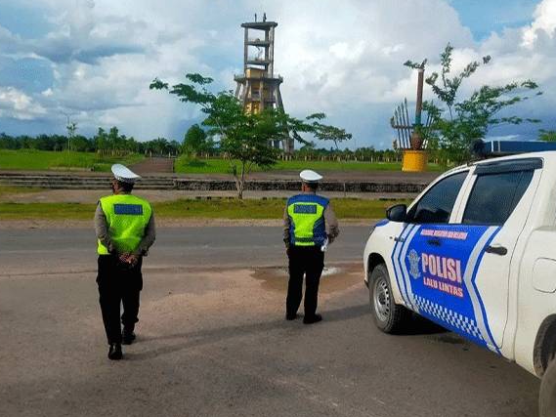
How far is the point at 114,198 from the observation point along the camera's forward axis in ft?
17.4

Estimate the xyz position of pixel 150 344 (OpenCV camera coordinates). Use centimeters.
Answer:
(-124, 133, 584)

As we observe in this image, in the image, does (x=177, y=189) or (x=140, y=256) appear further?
(x=177, y=189)

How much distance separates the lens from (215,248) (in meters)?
12.8

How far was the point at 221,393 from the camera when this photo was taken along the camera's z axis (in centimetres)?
456

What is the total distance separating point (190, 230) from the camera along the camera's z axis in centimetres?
1606

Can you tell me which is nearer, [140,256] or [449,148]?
[140,256]

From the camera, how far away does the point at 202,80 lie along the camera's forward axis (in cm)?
2417

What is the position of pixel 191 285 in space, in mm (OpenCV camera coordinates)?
(-1265, 1122, 8702)

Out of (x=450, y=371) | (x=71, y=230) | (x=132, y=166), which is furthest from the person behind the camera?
(x=132, y=166)

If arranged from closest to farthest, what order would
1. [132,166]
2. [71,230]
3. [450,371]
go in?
[450,371], [71,230], [132,166]

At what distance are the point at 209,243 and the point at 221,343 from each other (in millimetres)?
7739

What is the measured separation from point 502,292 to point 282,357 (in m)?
2.21

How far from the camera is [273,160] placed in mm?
25640

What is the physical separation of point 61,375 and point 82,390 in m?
0.41

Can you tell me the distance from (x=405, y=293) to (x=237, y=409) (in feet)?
6.91

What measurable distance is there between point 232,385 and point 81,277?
16.8ft

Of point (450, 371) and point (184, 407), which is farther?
point (450, 371)

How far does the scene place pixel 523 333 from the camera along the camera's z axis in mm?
3783

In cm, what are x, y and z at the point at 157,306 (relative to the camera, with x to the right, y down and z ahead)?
(-150, 122, 744)

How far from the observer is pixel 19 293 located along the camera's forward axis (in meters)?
7.96

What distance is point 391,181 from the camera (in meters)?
37.5

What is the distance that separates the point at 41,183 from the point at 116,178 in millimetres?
30594
